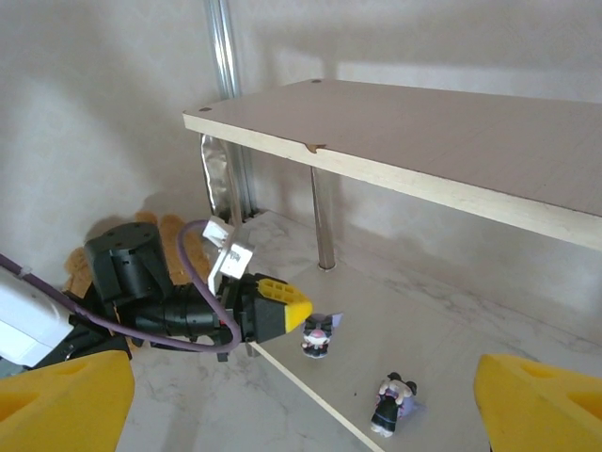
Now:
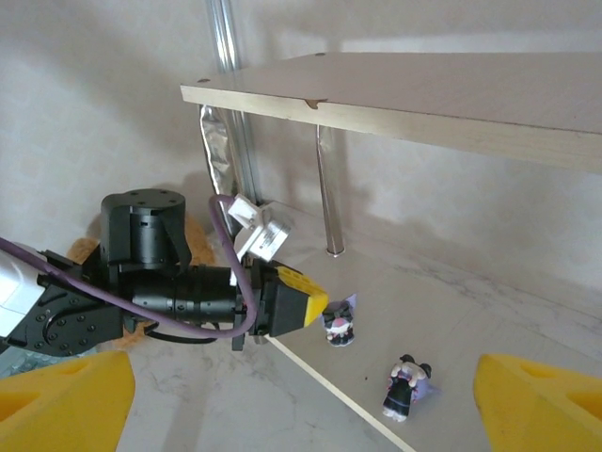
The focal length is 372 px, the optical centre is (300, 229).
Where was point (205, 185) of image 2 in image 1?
[201, 195]
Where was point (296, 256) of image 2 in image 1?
[290, 267]
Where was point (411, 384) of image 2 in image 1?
[398, 402]
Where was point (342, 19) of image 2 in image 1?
[340, 42]
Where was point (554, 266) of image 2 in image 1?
[535, 286]
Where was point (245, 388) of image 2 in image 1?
[240, 398]
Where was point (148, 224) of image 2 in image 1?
moved
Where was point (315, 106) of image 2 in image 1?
[314, 151]
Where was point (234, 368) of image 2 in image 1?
[229, 378]
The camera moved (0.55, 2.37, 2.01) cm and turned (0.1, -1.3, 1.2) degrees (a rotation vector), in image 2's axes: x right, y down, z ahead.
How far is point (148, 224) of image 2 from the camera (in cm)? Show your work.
Match in image 1: it moved, so can't triangulate
Depth ≈ 31.0 cm
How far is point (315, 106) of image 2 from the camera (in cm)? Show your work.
Match in image 1: (314, 151)
Lens distortion: small
With the camera's turn undone = (314, 151) rotated by (-0.1, 1.3, -1.2) degrees = (321, 151)
Shift in y = 151 - 106 = 45 px
Pixels from centre = 151 - 229 = -78 px
Depth = (focal length * move down - pixels from centre * move ahead) / shift = (372 * 2.37 - (-78) * 2.01) / 45 = (881.64 - (-156.78)) / 45 = 1038.42 / 45 = 23.1 cm
